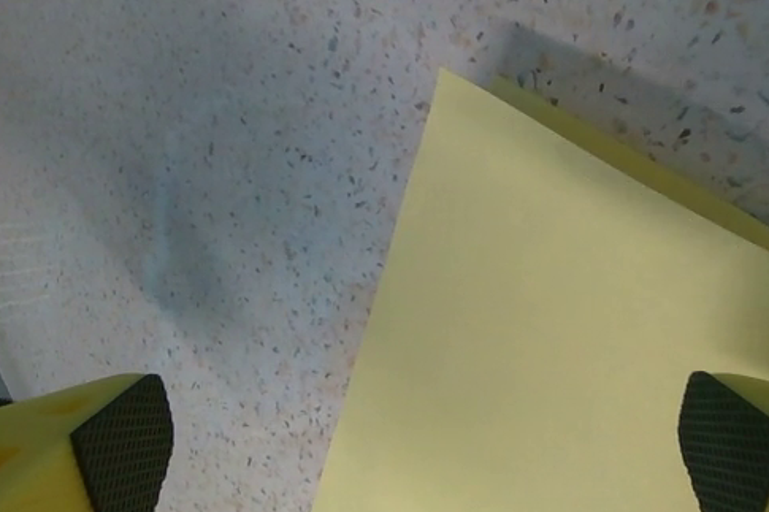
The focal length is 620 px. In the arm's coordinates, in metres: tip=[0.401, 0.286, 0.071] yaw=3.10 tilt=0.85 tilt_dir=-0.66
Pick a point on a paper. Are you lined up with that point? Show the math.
Paper: pixel (552, 298)
Where the gripper would land if it went straight down: (598, 331)
Error right in the picture ≈ -0.010 m
Error up in the picture ≈ 0.006 m
Picture right, in the arm's axes = (cos(yaw), sin(yaw)) = (cos(3.10), sin(3.10)) = (-0.999, 0.042)
Picture up, in the arm's axes = (-sin(yaw), cos(yaw)) = (-0.042, -0.999)
Move = error right × picture right + error up × picture up = -0.010 × (-0.999, 0.042) + 0.006 × (-0.042, -0.999) = (0.010, -0.006) m
Target = tip + move = (0.401, 0.286) + (0.010, -0.006) = (0.411, 0.280) m
Length of the move = √(0.010² + (-0.006)²) = 0.012 m
Lined up (within 0.02 m)? 0.012 < 0.02, so yes
